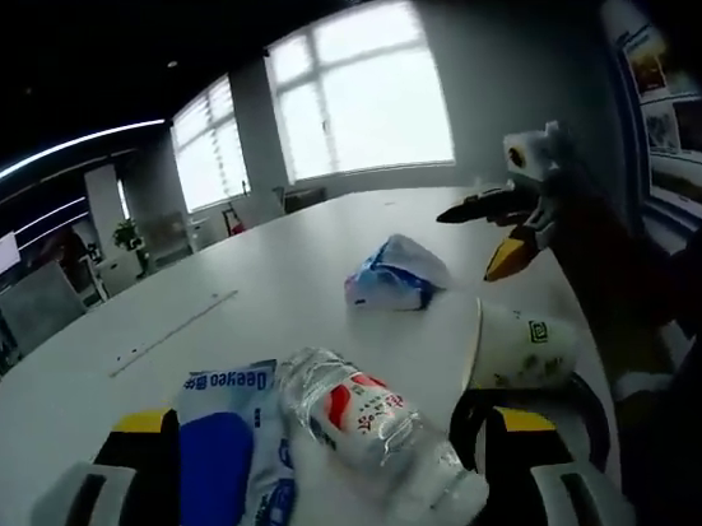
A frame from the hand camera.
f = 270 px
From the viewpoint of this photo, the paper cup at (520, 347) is 14.7 cm away.
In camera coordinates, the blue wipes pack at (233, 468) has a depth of 13.4 cm.
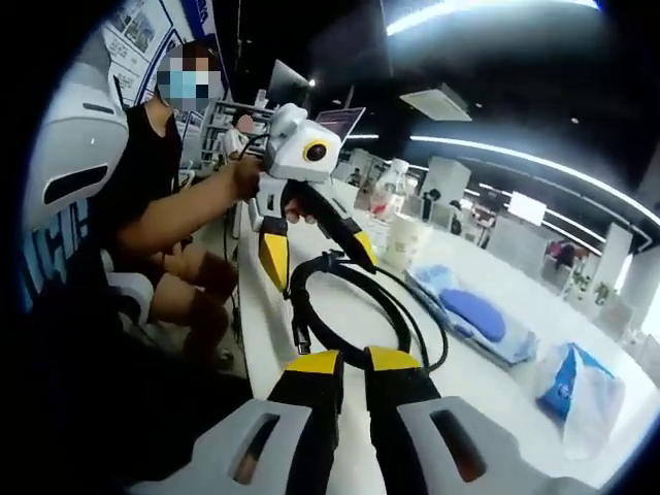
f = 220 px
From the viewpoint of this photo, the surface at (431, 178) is 482.7 cm away.
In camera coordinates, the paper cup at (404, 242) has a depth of 34.0 cm.
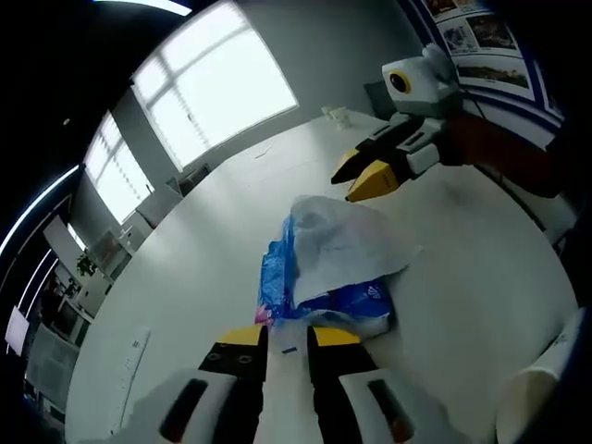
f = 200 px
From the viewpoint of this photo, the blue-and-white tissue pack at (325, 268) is 14.9 cm away.
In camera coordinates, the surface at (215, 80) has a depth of 153.7 cm.
